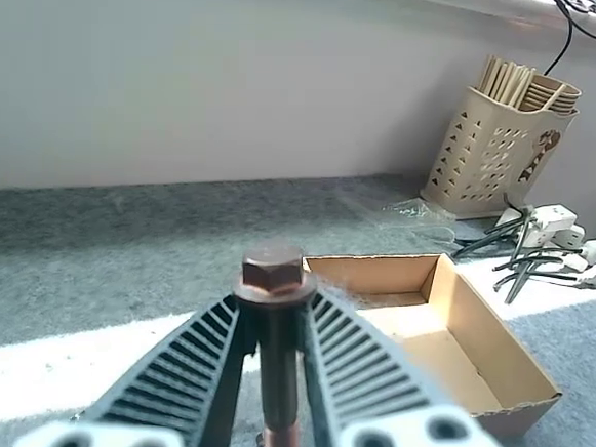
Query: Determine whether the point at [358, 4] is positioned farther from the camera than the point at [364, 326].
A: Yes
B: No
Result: A
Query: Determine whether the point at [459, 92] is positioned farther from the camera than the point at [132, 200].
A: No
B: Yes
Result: B
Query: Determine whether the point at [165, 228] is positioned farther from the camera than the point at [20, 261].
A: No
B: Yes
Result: B
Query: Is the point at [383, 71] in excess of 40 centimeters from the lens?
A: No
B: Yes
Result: B
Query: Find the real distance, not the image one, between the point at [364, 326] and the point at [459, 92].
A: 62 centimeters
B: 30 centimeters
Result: A
